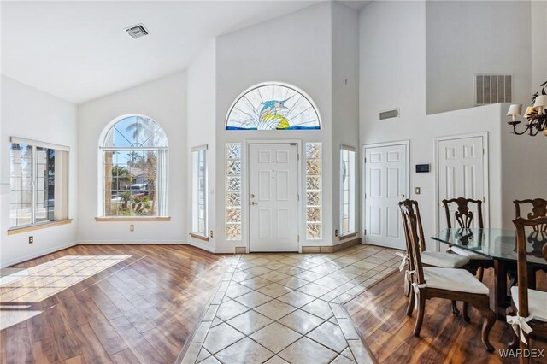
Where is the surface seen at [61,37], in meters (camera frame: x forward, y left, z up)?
(3.51, 2.79, 1.90)

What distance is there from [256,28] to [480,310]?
16.1 ft

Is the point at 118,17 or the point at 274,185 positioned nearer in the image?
the point at 118,17

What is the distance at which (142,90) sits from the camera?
5.39 meters

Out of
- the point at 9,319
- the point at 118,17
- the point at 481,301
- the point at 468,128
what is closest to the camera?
the point at 481,301

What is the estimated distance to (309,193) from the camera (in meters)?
4.72

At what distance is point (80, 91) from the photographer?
16.2 ft

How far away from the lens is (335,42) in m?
4.80

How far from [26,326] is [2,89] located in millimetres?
3581

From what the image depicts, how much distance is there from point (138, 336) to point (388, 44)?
19.2ft

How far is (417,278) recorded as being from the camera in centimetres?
222

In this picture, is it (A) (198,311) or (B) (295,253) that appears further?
(B) (295,253)

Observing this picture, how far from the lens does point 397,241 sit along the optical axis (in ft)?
16.3

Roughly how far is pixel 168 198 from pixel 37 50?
116 inches

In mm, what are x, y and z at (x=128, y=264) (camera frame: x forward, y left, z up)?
(4086, 2217, -1262)

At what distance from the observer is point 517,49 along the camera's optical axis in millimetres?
4699

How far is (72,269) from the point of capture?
3.88m

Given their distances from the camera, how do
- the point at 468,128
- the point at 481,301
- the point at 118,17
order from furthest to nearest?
the point at 468,128 → the point at 118,17 → the point at 481,301

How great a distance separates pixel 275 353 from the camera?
1.95 m

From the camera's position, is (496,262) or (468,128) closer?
(496,262)

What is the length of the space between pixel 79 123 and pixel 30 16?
268cm

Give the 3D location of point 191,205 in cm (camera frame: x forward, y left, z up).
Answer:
(520, 159, -46)

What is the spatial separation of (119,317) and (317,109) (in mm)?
4052
